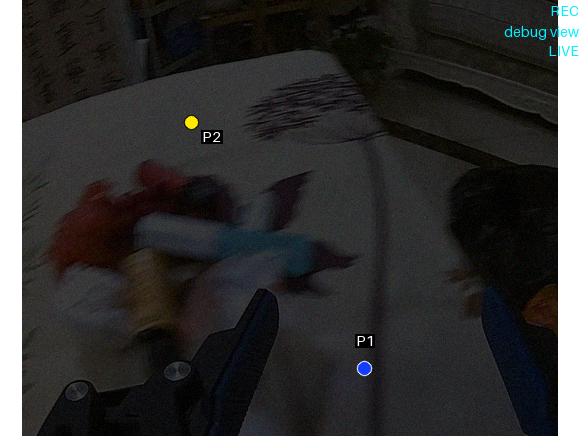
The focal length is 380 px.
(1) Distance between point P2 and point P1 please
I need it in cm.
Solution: Straight line: 26 centimetres.
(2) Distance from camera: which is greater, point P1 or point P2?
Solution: It would be point P2.
